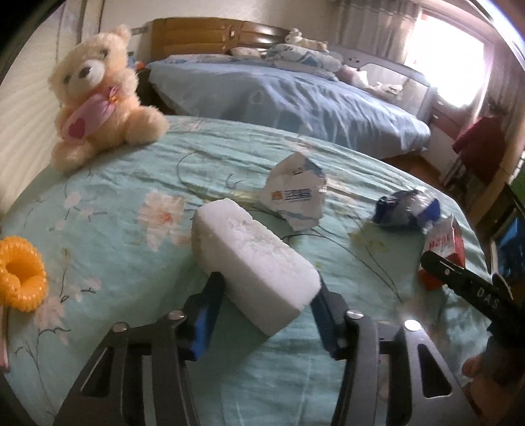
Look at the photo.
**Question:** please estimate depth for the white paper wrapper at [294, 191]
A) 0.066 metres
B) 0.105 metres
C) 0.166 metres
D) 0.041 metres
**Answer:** C

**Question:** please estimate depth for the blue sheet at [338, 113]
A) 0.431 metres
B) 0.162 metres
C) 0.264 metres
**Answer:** A

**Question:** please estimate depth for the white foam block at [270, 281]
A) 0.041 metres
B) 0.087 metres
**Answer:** B

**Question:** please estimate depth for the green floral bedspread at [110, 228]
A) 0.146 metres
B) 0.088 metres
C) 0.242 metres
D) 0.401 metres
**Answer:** A

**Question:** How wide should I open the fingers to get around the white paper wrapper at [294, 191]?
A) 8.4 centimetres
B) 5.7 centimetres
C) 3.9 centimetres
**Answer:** B

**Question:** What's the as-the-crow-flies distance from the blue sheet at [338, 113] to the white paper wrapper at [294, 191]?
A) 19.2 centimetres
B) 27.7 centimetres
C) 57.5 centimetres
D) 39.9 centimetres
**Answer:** D

